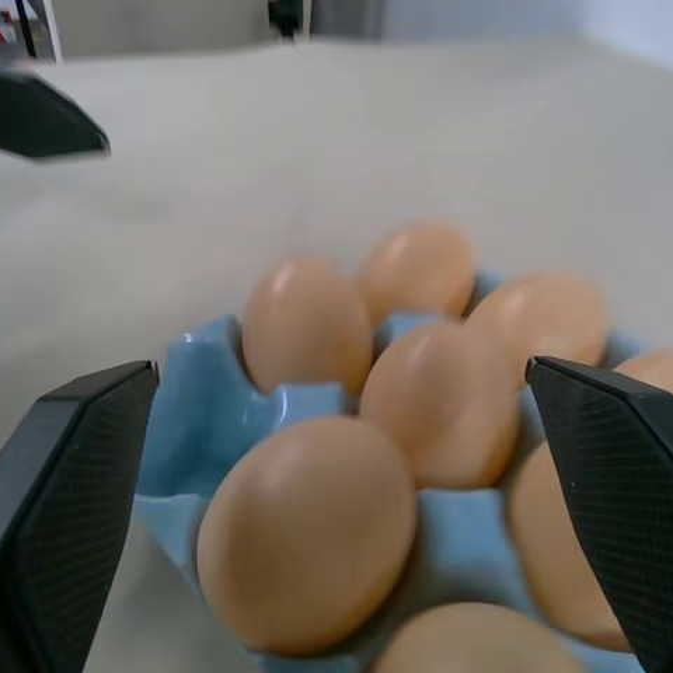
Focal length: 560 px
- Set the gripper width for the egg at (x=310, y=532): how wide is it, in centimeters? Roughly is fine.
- 5 cm
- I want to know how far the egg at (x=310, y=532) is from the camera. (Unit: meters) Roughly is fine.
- 0.11 m
